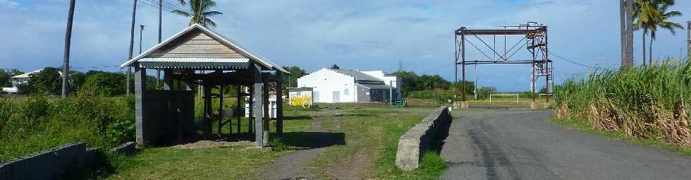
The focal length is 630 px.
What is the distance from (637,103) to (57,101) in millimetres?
15380

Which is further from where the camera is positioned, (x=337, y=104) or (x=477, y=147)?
(x=337, y=104)

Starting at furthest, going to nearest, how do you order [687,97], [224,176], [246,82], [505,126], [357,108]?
[357,108] → [505,126] → [246,82] → [687,97] → [224,176]

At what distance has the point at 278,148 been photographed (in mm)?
15492

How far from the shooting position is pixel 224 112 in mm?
30953

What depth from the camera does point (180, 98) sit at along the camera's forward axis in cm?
1831

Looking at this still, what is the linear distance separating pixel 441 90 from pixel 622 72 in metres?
59.3

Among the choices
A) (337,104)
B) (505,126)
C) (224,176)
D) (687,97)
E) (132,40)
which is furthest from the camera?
(337,104)

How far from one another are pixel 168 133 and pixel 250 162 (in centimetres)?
549

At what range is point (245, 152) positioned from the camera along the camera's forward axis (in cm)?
1482

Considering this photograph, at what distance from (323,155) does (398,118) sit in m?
17.7

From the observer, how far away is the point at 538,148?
47.3 feet

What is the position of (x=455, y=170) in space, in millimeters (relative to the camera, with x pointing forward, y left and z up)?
(10781, -1883, -1380)

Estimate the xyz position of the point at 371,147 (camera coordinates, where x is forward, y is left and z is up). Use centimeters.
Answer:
(1611, -68, -148)

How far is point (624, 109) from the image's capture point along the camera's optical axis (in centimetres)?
1773

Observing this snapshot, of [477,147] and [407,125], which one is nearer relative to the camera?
[477,147]

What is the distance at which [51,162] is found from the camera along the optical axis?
30.8 feet

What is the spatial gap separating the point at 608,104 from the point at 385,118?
1444 centimetres

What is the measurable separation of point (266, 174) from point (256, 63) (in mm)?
5213

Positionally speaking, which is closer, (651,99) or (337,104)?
(651,99)

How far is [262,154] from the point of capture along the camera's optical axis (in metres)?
14.4

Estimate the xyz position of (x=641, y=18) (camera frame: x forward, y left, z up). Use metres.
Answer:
(38.19, -17.99, 4.33)

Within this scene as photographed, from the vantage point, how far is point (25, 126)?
13984mm
